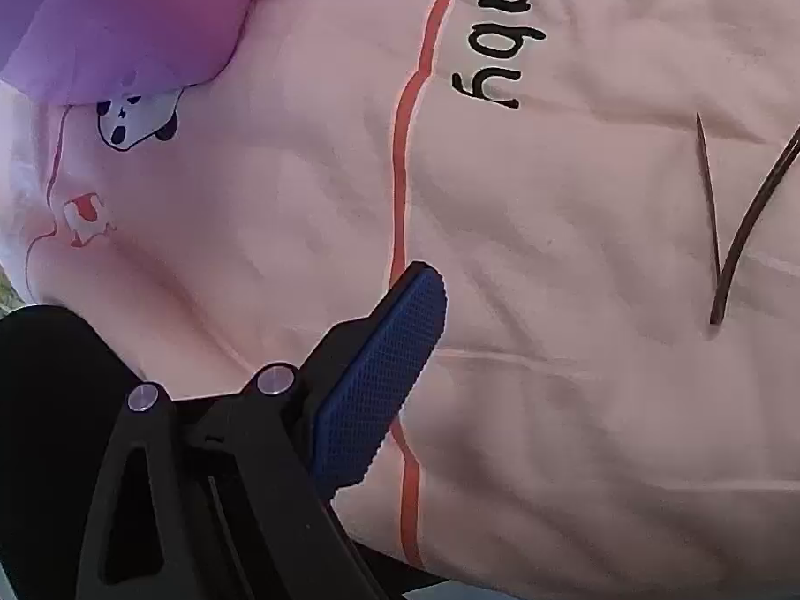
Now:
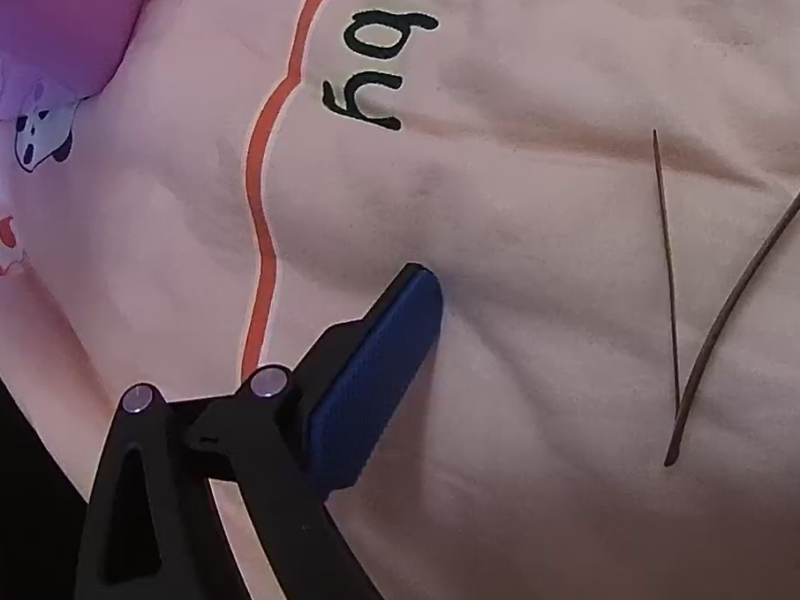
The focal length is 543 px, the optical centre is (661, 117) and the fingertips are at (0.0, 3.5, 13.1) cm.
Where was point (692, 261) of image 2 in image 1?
[726, 193]
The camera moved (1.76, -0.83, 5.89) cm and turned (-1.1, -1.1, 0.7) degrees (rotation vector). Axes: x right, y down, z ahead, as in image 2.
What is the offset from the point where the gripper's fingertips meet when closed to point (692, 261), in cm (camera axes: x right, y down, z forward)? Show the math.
Match in image 1: (726, 193)
Lens distortion: small
Corrected for the turn = (726, 193) rotated by (1.1, 1.1, -0.7) degrees = (737, 182)
Shift in y = 182 − 261 = -79 px
Pixels from centre = 182 − 117 = 65 px
Depth = (focal length × move down − pixels from centre × move ahead) / shift = (543 × (-0.83) − 65 × 5.89) / (-79) = (-450.69 − 382.85) / (-79) = -833.54 / (-79) = 10.6 cm
Right of the camera = (x − centre x) × depth / focal length = (692 − 661) × 10.6 / 543 = 0.6 cm
Down from the camera = (y − centre y) × depth / focal length = (261 − 117) × 10.6 / 543 = 2.8 cm
Offset = (right, down, depth) − fingertips = (0.6, 2.8, 10.6) − (0.0, 3.5, 13.1) = (0.6, -0.7, -2.5) cm
Between the fingers? maybe
